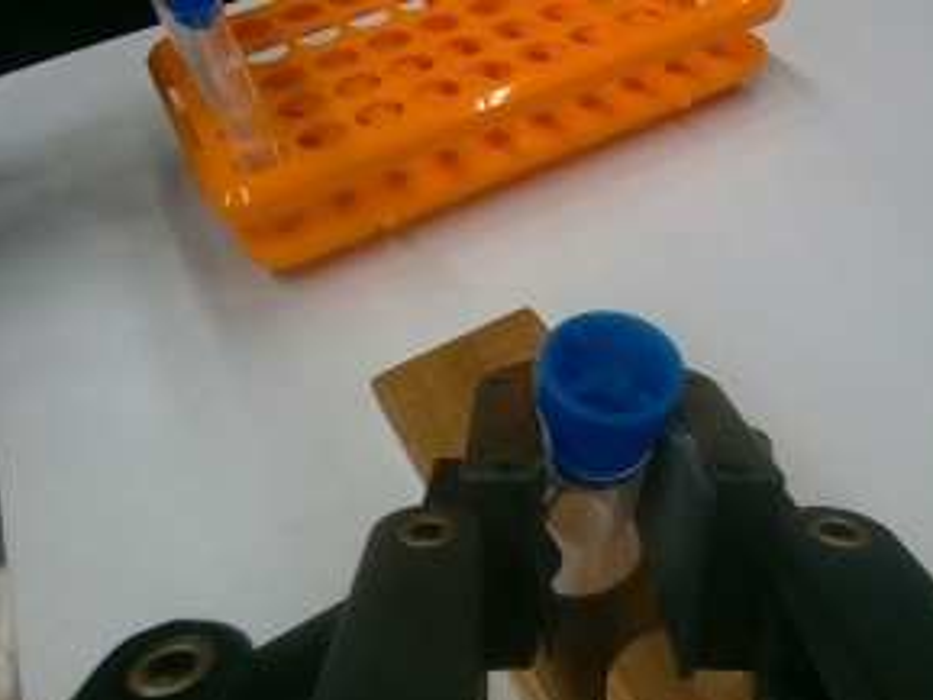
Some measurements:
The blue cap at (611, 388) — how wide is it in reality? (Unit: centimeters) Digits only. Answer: 1.4
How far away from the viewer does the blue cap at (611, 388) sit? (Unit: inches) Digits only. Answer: 3.0
